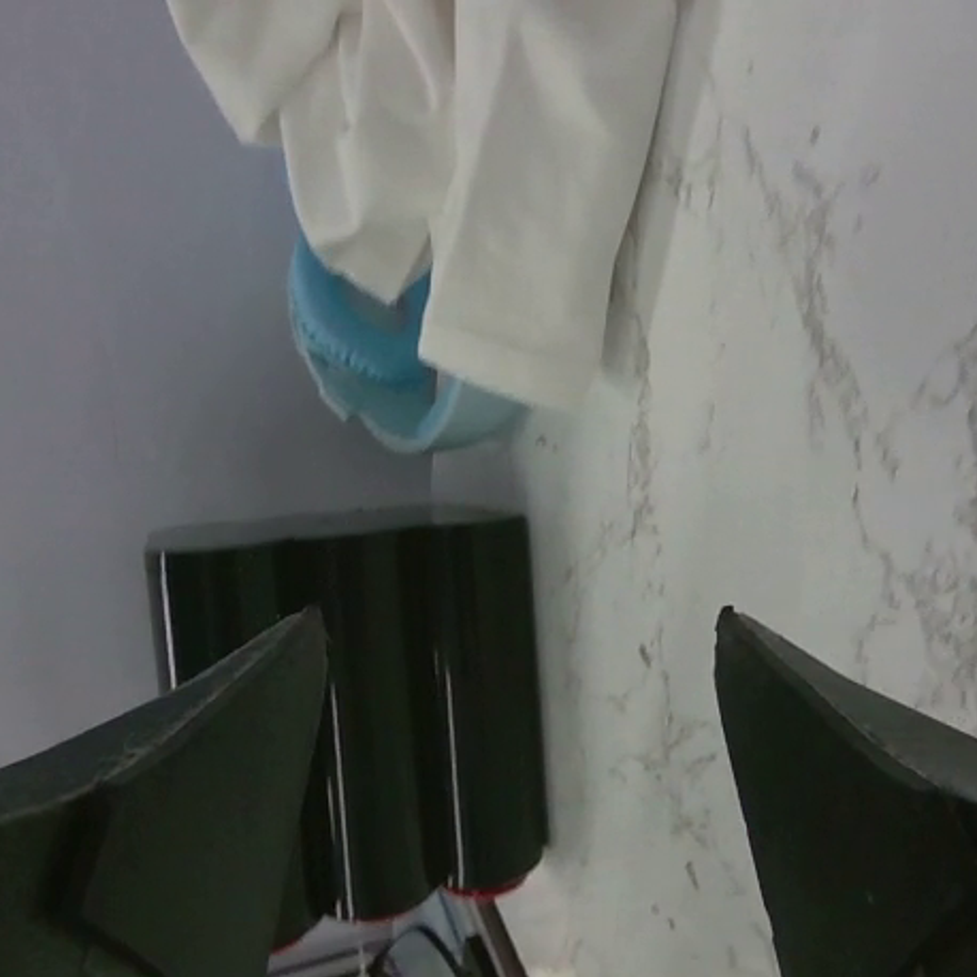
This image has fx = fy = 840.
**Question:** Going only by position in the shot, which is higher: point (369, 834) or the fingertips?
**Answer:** the fingertips

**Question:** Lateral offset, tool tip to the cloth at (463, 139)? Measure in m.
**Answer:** left 0.019 m

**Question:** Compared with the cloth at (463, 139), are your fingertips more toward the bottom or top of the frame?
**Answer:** bottom

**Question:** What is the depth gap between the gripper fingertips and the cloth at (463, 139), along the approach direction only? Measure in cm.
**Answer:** 19.7 cm

